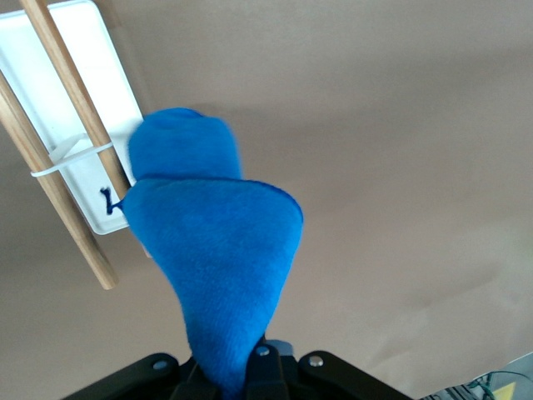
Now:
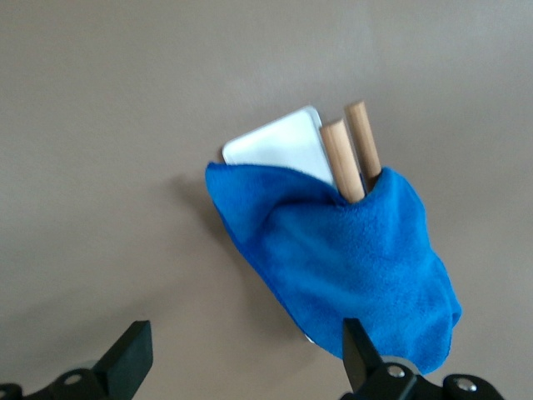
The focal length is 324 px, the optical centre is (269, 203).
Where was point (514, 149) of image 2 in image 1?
[372, 97]
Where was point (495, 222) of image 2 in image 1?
[338, 169]
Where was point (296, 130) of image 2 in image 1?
[76, 22]
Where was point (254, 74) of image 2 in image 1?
out of view
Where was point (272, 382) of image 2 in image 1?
[60, 258]
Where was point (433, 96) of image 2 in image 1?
[264, 16]
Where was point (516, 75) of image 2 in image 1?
[386, 14]
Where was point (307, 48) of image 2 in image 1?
out of view
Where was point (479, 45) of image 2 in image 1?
out of view
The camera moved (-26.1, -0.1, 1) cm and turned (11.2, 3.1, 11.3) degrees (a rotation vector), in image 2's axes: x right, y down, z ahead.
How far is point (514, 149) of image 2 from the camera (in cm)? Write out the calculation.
Match in image 1: (372, 97)
Lens distortion: small
Corrected for the turn = (372, 97) rotated by (-11.2, -3.1, -11.3) degrees = (333, 149)
Shift in x = 333 - 514 = -181 px
Pixels from centre = 333 - 269 = 64 px
Depth = (focal length * move right - pixels from centre * move ahead) / shift = (324 * (-26.1) - 64 * 1) / (-181) = (-8456.4 - 64) / (-181) = -8520.4 / (-181) = 47.1 cm
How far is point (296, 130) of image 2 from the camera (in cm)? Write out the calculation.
Match in image 1: (76, 22)
Lens distortion: small
Corrected for the turn = (76, 22) rotated by (-11.2, -3.1, -11.3) degrees = (42, 133)
Shift in x = 42 - 296 = -254 px
Pixels from centre = 42 - 269 = -227 px
Depth = (focal length * move right - pixels from centre * move ahead) / shift = (324 * (-26.1) - (-227) * 1) / (-254) = (-8456.4 - (-227)) / (-254) = -8229.4 / (-254) = 32.4 cm
